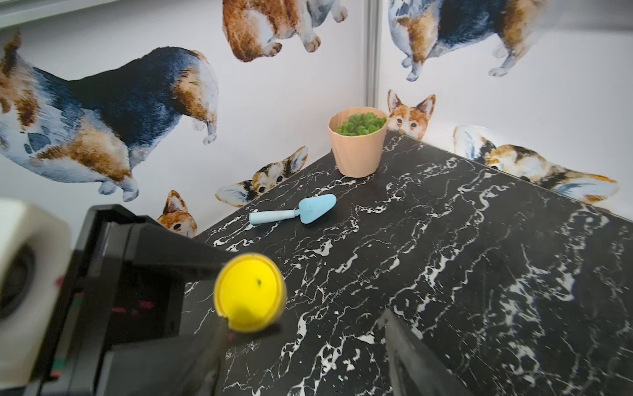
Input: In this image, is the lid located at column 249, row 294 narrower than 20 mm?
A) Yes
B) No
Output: B
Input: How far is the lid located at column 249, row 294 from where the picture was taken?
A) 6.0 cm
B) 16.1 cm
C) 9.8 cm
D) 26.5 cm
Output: C
